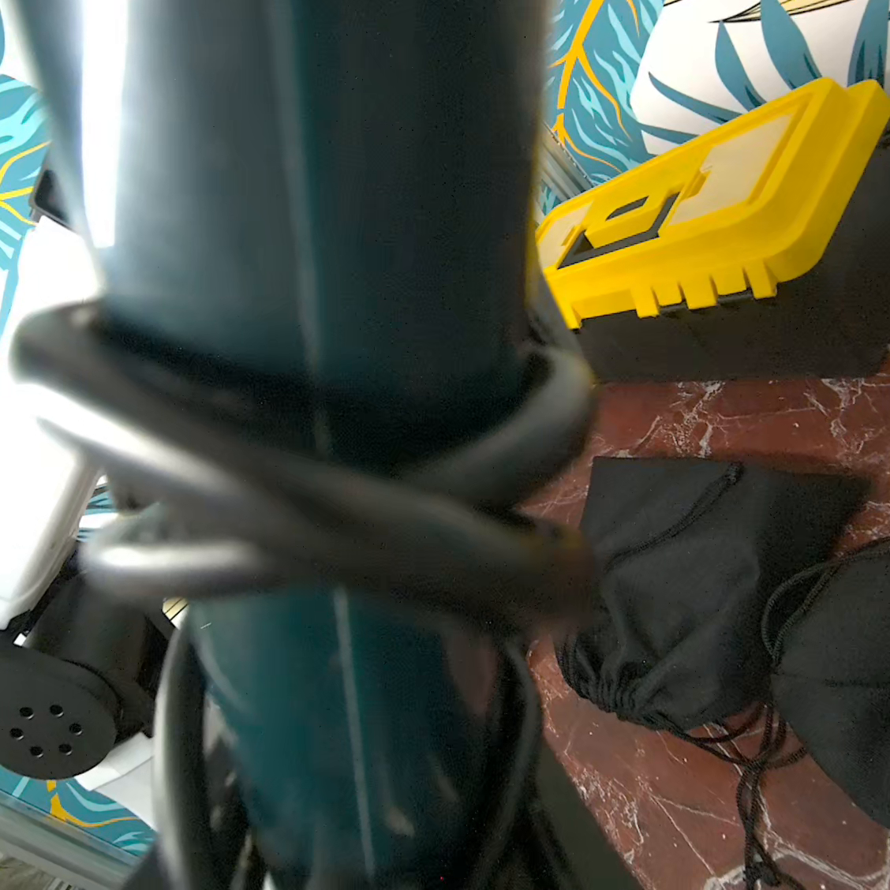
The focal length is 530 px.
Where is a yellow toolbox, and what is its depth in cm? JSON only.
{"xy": [739, 260], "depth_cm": 40.0}
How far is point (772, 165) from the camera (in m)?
0.40
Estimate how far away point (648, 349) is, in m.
0.56
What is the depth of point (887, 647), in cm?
26.8
